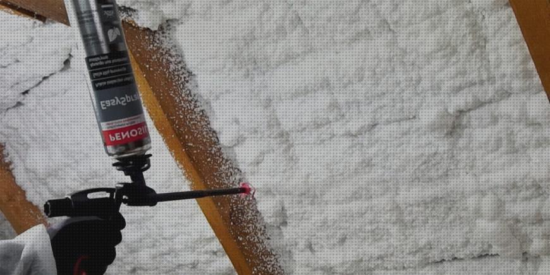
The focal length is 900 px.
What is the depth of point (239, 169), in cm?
160.3
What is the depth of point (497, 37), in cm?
131.4
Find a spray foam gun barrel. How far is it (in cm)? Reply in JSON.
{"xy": [126, 195], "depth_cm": 129.3}
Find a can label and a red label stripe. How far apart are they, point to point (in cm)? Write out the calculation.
Can label: pixel (116, 98), depth ≈ 128.9 cm
Red label stripe: pixel (126, 134), depth ≈ 129.3 cm
Gap across the image ≈ 5.2 cm
Depth gap = 129.3 - 128.9 = 0.4 cm
Total distance = sqrt(gap across the image^2 + depth gap^2) = sqrt(5.2^2 + 0.4^2) = 5.2 cm
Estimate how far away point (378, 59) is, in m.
1.406
